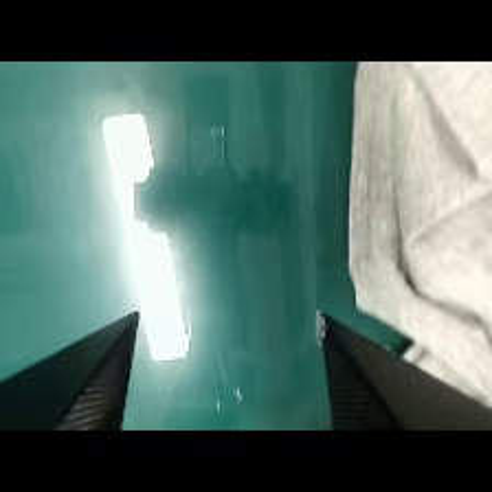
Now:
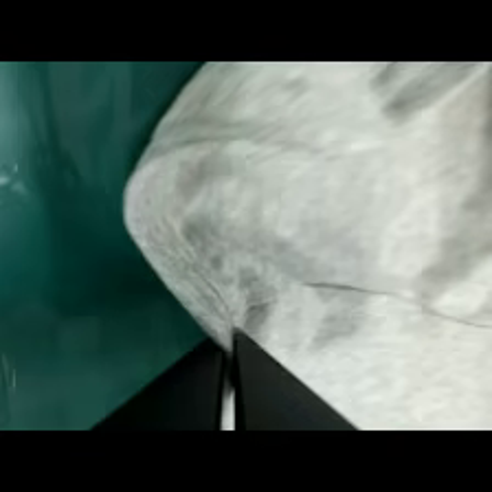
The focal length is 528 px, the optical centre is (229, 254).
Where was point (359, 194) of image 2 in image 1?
out of view
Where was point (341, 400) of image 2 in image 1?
out of view
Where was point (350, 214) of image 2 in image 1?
out of view
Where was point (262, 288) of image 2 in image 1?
out of view
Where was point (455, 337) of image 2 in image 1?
out of view
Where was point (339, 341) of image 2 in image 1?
out of view
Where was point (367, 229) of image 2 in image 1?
out of view
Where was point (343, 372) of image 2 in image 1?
out of view
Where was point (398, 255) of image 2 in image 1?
out of view
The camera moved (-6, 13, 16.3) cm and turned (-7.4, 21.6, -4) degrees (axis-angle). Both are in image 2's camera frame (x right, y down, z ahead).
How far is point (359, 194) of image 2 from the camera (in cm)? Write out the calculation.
In image 1: out of view, so can't triangulate
Depth ≈ 17.5 cm
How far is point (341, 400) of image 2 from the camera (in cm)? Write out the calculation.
In image 1: out of view, so can't triangulate
Depth ≈ 21.3 cm
